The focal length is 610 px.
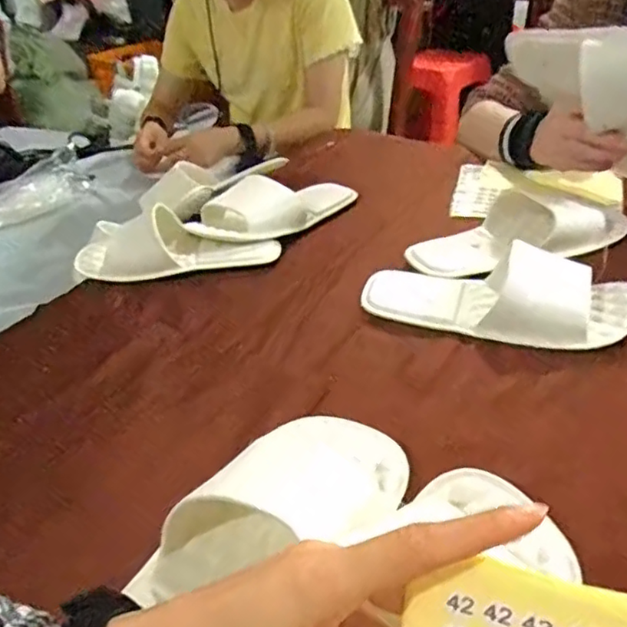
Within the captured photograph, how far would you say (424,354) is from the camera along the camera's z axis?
0.526m

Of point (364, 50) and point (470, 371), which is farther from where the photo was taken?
point (364, 50)

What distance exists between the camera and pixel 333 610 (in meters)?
0.222

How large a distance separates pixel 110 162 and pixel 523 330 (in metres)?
1.003

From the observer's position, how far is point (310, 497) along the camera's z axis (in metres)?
0.387

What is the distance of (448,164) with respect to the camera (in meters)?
0.864

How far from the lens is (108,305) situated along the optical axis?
618 millimetres

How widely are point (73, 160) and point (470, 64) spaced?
1826 mm

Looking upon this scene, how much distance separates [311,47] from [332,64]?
5.9cm

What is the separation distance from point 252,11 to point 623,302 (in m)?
0.961

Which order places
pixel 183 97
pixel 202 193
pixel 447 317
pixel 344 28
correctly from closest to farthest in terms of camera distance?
pixel 447 317 → pixel 202 193 → pixel 344 28 → pixel 183 97

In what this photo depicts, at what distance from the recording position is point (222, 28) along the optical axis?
1.263m

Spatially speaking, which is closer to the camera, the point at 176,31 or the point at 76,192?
the point at 76,192

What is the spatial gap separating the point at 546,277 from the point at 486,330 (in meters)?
0.067

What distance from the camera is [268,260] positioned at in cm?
68.3

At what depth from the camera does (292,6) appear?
1.162 metres

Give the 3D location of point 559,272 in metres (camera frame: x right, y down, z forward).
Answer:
(0.214, -0.035, 0.539)

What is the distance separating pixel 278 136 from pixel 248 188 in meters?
0.517

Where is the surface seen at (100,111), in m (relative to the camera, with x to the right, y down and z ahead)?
(-0.548, -0.519, 1.611)

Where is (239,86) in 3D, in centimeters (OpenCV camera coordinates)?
(-15.9, -48.3, 134.1)

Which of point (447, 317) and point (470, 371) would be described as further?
point (447, 317)

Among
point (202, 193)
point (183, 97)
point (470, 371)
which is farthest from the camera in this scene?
point (183, 97)

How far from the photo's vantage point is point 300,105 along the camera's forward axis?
4.218 ft
